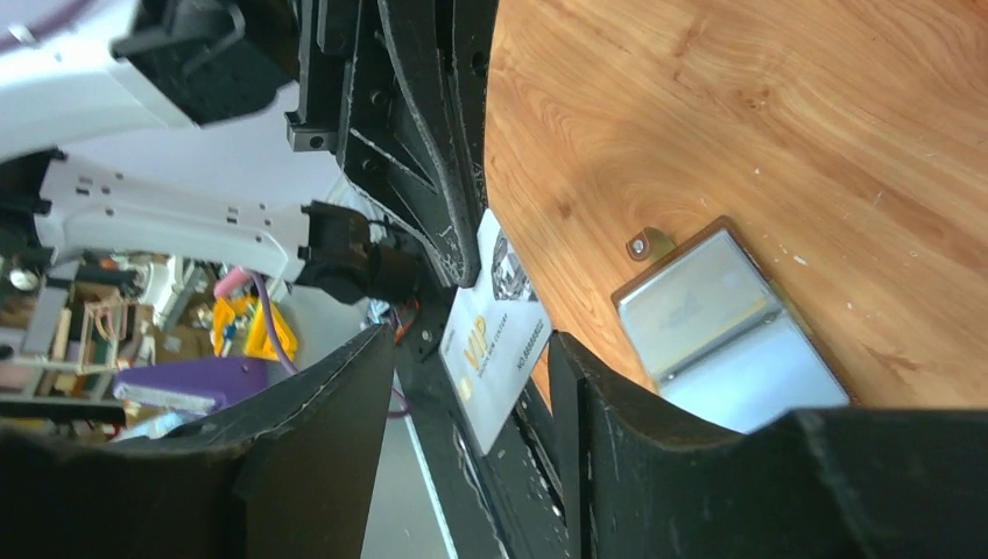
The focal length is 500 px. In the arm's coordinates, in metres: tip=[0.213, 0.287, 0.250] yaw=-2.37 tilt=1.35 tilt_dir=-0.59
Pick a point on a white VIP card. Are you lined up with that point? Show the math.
White VIP card: pixel (499, 328)
Spot straight below the gripper: (517, 349)
Offset right in the image ≈ -0.010 m
Offset up in the image ≈ 0.010 m
Image right, in the arm's axes = (cos(yaw), sin(yaw)) = (cos(-2.37), sin(-2.37)) = (-0.717, -0.697)
Image up, in the arm's axes = (-sin(yaw), cos(yaw)) = (0.697, -0.717)
Move = offset right × image right + offset up × image up = -0.010 × (-0.717, -0.697) + 0.010 × (0.697, -0.717) = (0.014, 0.000) m
Goal = tip + move = (0.213, 0.287) + (0.014, 0.000) = (0.227, 0.287) m
Distance to move = √(0.014² + 0.000²) = 0.014 m
Lined up (within 0.02 m)? 0.014 < 0.02, so yes
